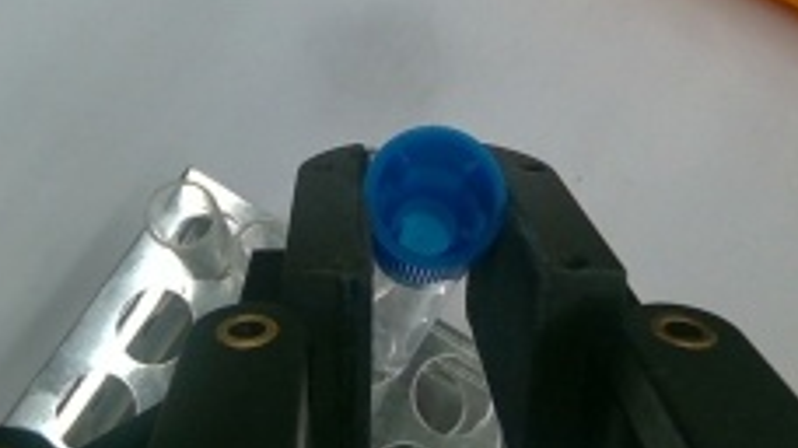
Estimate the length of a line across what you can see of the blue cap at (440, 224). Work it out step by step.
Actual size ≈ 1.9 cm
Edges: (424, 126), (450, 278)
Size in pixels = √((450 - 424)² + (278 - 126)²) = 154 px
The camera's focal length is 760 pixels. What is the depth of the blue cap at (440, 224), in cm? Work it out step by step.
Distance from the camera = focal length × actual size / size in pixels = 760 × 1.9 / 154 = 9.4 cm
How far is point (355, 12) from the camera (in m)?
0.30
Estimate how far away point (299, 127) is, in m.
0.28
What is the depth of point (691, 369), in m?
0.07
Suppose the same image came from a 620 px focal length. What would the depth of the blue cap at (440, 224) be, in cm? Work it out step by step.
Distance from the camera = focal length × actual size / size in pixels = 620 × 1.9 / 154 = 7.6 cm
